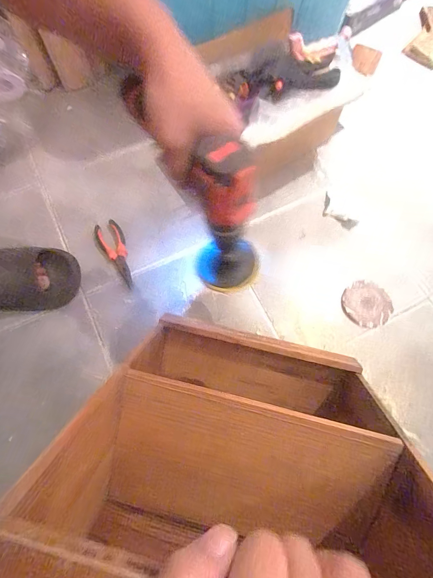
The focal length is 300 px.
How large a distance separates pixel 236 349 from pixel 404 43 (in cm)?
96.2

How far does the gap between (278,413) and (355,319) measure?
342 mm

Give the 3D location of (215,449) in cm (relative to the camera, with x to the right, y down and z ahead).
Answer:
(-0.1, 16.6, 31.2)

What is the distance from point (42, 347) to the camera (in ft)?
1.838

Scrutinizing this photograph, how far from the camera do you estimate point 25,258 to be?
0.574m

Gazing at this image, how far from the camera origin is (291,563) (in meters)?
0.138

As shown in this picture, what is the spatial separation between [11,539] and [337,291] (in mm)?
569

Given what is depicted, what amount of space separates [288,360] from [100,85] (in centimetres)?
80.3

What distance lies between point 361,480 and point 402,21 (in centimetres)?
111.7

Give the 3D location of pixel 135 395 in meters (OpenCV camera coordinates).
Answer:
(-0.084, 0.111, 0.312)

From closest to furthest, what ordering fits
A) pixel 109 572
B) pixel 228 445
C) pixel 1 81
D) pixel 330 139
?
pixel 109 572 < pixel 228 445 < pixel 1 81 < pixel 330 139

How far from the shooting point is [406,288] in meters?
0.590

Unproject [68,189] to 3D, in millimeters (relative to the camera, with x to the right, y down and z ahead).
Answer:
(-340, -228, 694)

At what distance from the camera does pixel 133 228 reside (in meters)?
0.640

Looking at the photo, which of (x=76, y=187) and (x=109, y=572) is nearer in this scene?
(x=109, y=572)

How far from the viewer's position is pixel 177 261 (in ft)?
2.013

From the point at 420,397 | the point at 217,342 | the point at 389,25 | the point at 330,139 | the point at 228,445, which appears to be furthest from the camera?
the point at 389,25

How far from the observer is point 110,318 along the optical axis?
1.880 ft

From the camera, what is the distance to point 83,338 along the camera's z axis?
1.850 feet

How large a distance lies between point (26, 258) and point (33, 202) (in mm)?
161

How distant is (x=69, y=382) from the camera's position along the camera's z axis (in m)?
0.537

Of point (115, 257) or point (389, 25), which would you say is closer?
point (115, 257)
